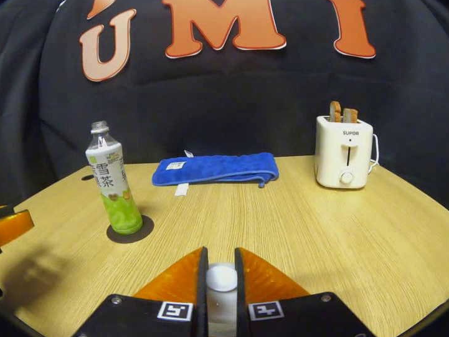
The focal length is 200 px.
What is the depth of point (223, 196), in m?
0.464
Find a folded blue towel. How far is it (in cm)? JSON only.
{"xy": [217, 169], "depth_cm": 56.5}
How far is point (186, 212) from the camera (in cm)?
40.4
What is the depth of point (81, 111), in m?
0.683
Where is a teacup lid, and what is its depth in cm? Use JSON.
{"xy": [221, 279], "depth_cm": 10.9}
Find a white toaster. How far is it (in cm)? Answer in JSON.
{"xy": [343, 143], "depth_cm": 38.2}
